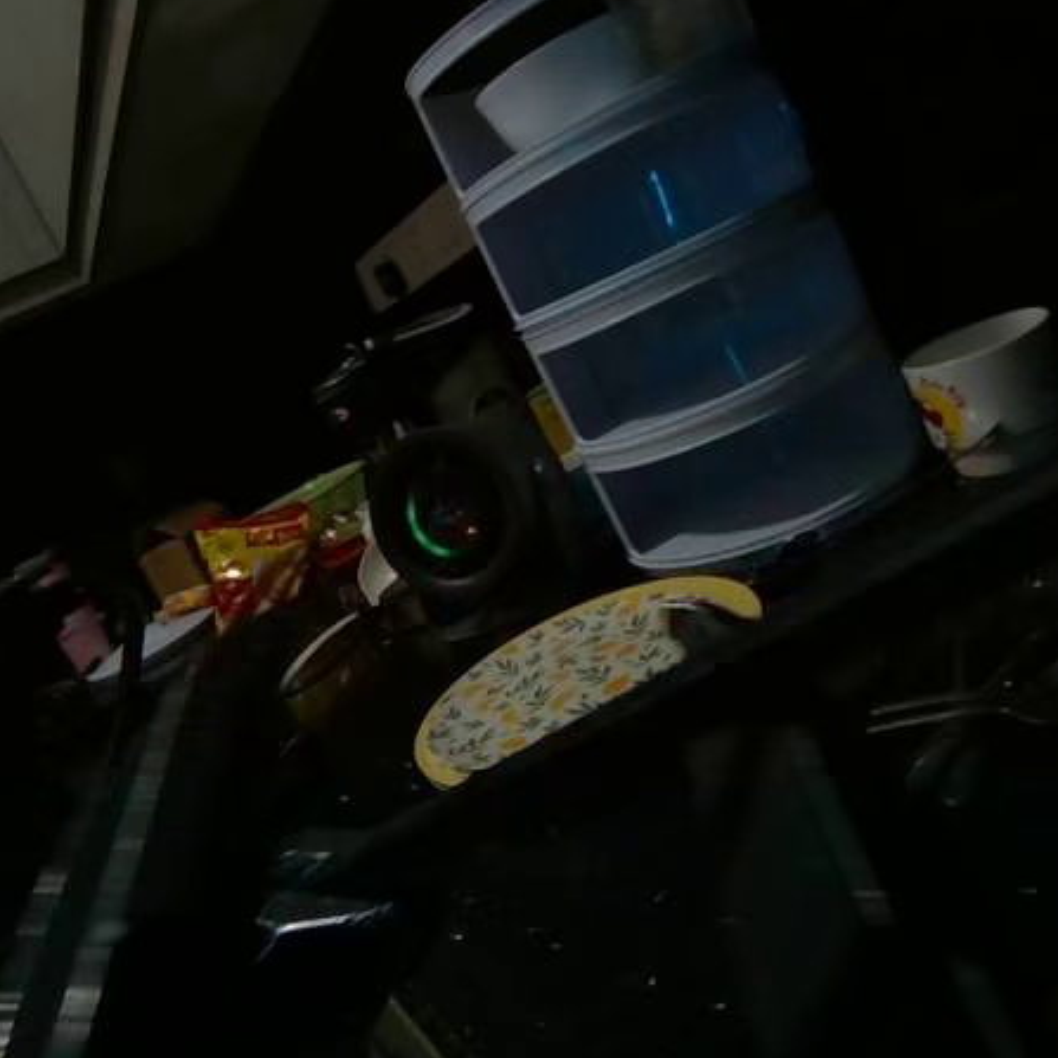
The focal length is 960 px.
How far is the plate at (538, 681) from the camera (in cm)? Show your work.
Physical size ≈ 20.6 cm
Opposite edges: (415, 749), (727, 579)
Size in pixels = √((727 - 415)² + (749 - 579)²) = 355 px
Depth = focal length · physical size / size in pixels = 960 · 20.6 / 355 = 55.7 cm
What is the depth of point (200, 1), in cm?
68.9
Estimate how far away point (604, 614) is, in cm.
58.9
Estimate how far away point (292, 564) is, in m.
0.911
